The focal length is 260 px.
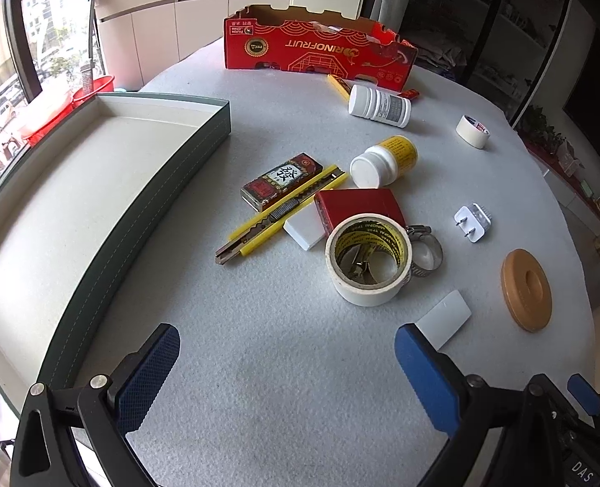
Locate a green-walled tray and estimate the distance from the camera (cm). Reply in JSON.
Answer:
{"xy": [160, 189], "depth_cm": 15.3}

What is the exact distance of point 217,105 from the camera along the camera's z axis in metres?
0.204

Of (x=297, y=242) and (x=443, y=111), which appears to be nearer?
(x=297, y=242)

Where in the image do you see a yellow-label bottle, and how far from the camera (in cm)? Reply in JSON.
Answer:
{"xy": [383, 162], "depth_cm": 18.8}

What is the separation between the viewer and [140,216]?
0.140m

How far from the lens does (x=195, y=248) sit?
0.531 ft

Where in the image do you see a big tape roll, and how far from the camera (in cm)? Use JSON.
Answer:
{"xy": [369, 260], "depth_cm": 16.1}

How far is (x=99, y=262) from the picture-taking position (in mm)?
111

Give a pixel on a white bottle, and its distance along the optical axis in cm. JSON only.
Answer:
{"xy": [379, 106], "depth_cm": 25.2}

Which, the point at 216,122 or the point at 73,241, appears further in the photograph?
the point at 216,122

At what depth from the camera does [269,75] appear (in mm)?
320

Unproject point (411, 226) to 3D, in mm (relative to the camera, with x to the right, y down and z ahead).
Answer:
(85, -14, 183)

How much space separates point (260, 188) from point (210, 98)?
0.109 meters

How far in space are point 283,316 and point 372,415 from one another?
8.2 cm

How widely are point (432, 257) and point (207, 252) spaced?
0.554 ft

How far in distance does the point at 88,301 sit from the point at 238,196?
13.0 centimetres

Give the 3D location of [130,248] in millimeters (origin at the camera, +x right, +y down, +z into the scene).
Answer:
(-109, 2, 139)

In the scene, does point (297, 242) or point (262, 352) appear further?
point (297, 242)

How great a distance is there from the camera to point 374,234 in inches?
6.28

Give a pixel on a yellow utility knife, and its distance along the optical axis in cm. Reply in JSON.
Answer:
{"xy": [281, 214], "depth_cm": 17.4}

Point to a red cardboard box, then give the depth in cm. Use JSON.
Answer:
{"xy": [318, 49], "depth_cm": 30.2}

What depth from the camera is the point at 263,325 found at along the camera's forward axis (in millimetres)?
143

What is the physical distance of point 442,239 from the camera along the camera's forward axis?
19.7 cm
